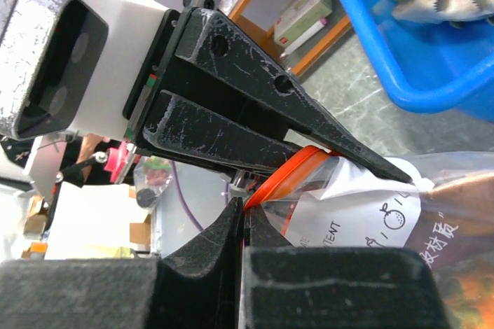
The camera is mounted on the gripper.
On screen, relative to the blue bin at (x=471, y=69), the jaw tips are lower.
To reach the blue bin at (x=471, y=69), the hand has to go right.
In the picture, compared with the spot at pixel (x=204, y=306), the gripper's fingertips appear higher.
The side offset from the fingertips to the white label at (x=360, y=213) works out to 5.2 cm to the right.
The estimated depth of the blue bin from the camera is 20.1 cm.
